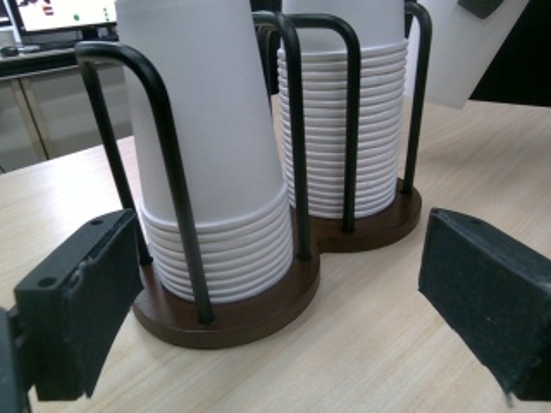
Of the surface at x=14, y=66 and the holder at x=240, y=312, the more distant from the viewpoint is the surface at x=14, y=66.
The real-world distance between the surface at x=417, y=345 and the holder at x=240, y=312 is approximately 0.079 meters.
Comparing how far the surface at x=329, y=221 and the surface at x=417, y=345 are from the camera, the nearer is the surface at x=417, y=345.
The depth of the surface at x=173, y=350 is 0.170 meters.
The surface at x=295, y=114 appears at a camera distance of 0.171 meters.
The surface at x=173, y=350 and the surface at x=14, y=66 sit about 1.491 meters from each other.
